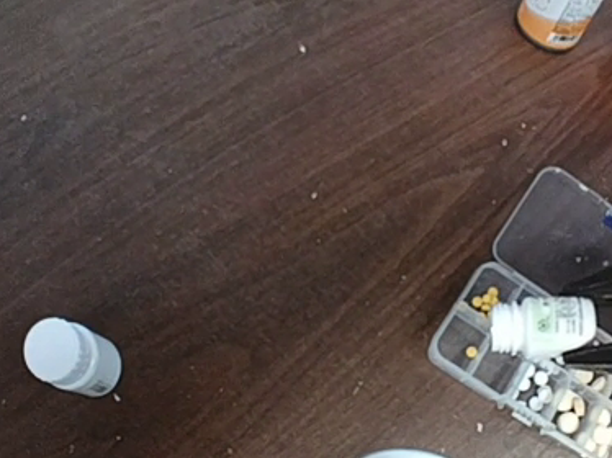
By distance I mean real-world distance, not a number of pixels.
Straight-line distance, the point at [218, 251] to the point at [598, 44]: 330 mm.
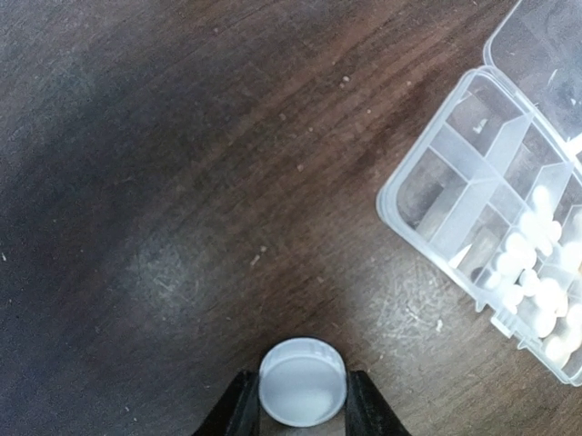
Straight-line distance, the point at [205, 165] to the point at [414, 272]: 79 mm.
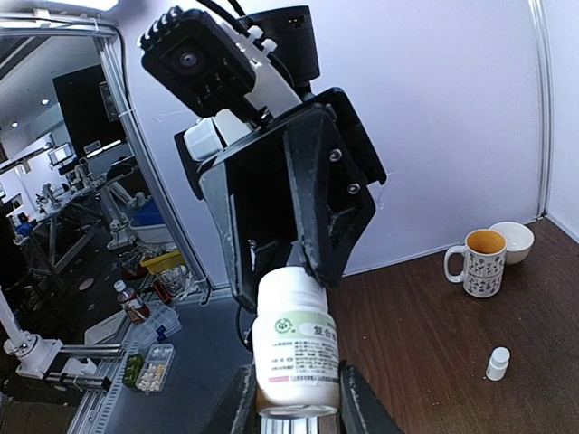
Straight-line distance, the point at [216, 14] to the point at [306, 244]: 112 mm.
